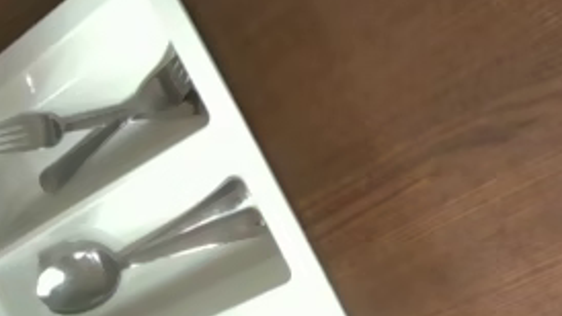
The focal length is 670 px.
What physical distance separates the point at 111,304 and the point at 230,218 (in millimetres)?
128

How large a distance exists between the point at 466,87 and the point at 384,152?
63 millimetres

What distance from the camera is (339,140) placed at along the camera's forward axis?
1.347ft

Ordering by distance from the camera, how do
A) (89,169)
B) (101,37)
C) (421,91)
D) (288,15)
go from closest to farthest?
(421,91), (288,15), (101,37), (89,169)

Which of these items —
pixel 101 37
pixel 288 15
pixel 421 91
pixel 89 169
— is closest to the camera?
pixel 421 91

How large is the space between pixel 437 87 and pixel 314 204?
0.361 feet

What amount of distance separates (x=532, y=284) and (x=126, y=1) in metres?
0.293

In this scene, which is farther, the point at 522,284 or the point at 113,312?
the point at 113,312

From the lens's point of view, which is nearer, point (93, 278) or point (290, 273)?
point (290, 273)

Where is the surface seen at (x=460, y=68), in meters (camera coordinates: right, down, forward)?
(0.101, -0.050, 0.368)

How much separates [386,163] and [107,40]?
0.678 ft

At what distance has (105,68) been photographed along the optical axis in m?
0.468

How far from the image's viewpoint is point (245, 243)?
45.2 centimetres

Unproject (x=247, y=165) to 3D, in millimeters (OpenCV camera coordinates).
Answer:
(-19, 3, 382)

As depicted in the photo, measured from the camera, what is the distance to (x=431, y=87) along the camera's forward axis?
37.8 centimetres

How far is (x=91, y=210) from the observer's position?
49.1 centimetres

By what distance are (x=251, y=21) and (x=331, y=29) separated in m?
0.055

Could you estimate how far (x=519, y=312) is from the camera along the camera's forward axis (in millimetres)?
387

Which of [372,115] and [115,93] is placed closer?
[372,115]

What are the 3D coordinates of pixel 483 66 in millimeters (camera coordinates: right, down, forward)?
(112, -51, 363)

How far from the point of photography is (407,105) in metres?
0.387

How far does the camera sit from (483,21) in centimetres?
35.7

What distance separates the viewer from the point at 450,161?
0.384 meters
